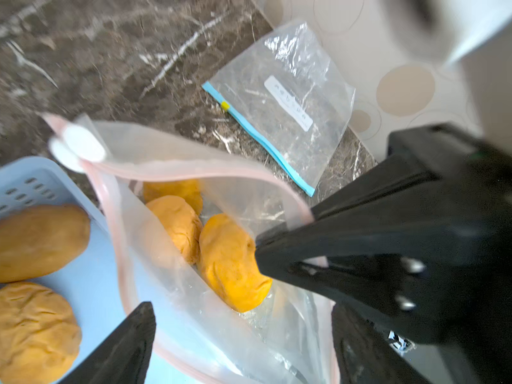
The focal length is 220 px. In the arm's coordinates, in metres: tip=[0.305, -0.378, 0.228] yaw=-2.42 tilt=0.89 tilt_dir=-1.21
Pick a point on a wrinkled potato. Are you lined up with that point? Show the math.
Wrinkled potato: pixel (25, 245)
Where the gripper would land, going straight down: (179, 287)
Offset right in the picture: about -0.138 m
Offset up in the picture: about 0.037 m
Picture right, in the arm's axes = (cos(yaw), sin(yaw)) = (cos(-2.42), sin(-2.42)) = (-0.751, -0.661)
Picture up, in the arm's axes = (-sin(yaw), cos(yaw)) = (0.661, -0.751)
Move = offset right * picture right + offset up * picture up = -0.138 * (-0.751, -0.661) + 0.037 * (0.661, -0.751) = (0.128, 0.063) m
Goal = tip + move = (0.305, -0.378) + (0.128, 0.063) = (0.433, -0.315) m
Length of the move = sqrt(0.128^2 + 0.063^2) = 0.143 m
Lined up (within 0.02 m)? 0.143 >= 0.02, so no
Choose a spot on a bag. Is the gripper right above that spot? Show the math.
Bag: pixel (281, 87)
Where the gripper would land, going straight down: (179, 287)
Offset right in the picture: about 0.169 m
Offset up in the picture: about 0.354 m
Picture right, in the arm's axes = (cos(yaw), sin(yaw)) = (cos(-2.42), sin(-2.42)) = (-0.751, -0.661)
Picture up, in the arm's axes = (-sin(yaw), cos(yaw)) = (0.661, -0.751)
Move = offset right * picture right + offset up * picture up = 0.169 * (-0.751, -0.661) + 0.354 * (0.661, -0.751) = (0.107, -0.378) m
Goal = tip + move = (0.305, -0.378) + (0.107, -0.378) = (0.412, -0.756) m
Length of the move = sqrt(0.107^2 + (-0.378)^2) = 0.393 m
Lined up (within 0.02 m)? 0.393 >= 0.02, so no
